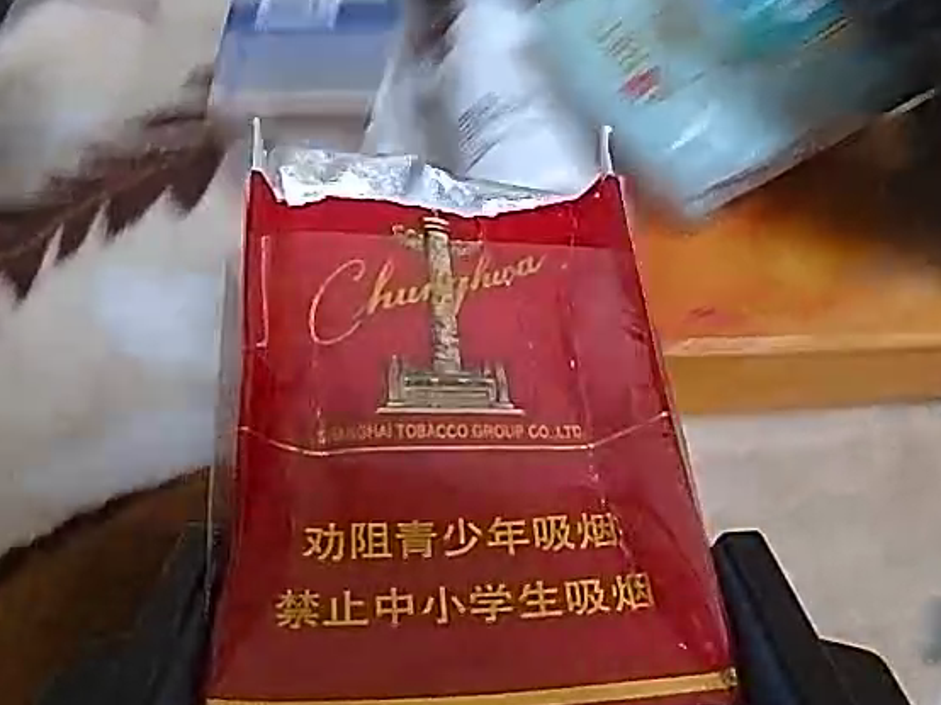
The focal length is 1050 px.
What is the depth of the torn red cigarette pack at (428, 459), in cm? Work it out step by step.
True span: about 5.2 cm
Endpoints: (222, 445), (692, 477)
Apparent span = sqrt((692 - 222)^2 + (477 - 445)^2) = 471 px
Depth = focal length * true span / apparent span = 1050 * 5.2 / 471 = 11.6 cm
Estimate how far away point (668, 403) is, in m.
0.120
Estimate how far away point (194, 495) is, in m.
0.165
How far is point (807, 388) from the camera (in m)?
0.173
